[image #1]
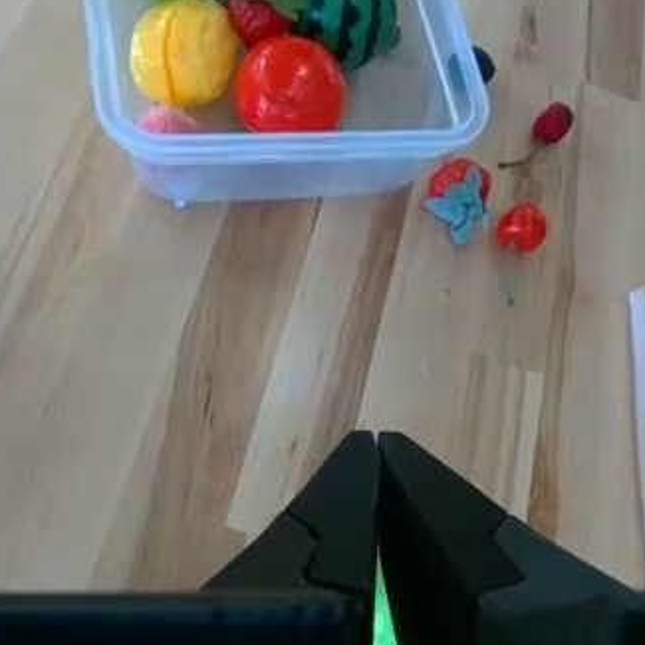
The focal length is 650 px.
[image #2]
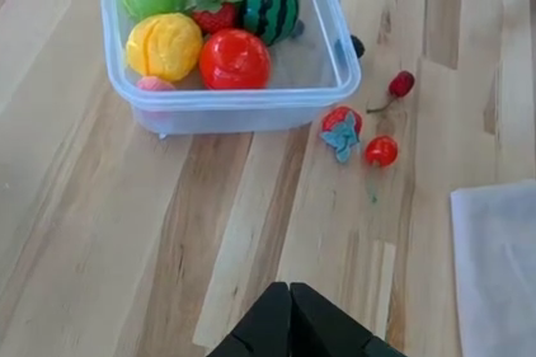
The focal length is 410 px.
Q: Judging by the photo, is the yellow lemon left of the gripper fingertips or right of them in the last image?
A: left
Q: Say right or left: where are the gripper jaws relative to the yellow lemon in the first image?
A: right
